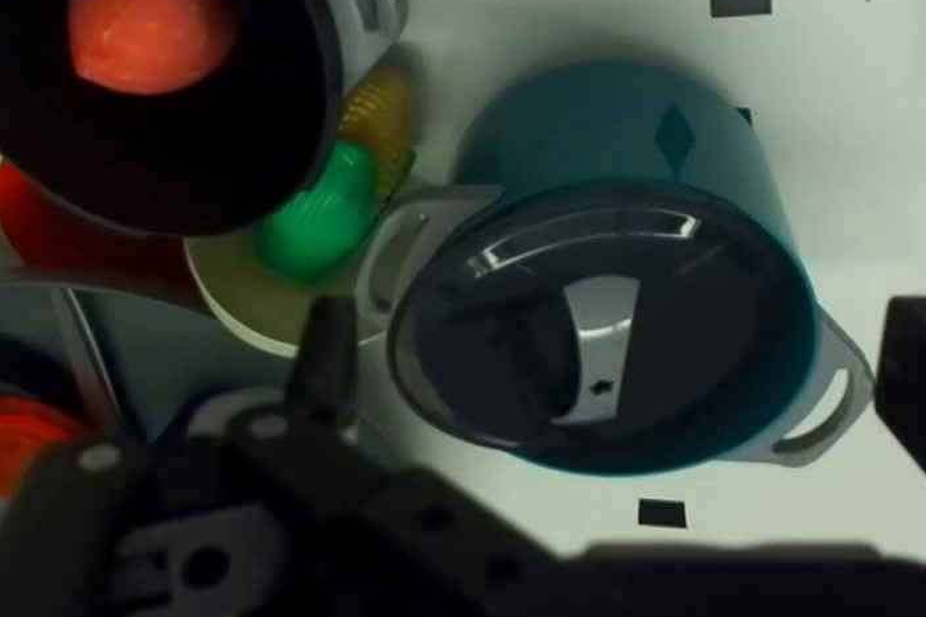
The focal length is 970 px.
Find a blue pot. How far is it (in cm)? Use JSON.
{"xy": [617, 344], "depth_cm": 25.4}
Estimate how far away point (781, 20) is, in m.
0.297
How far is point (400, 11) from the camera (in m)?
0.223
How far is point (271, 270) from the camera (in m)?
0.324
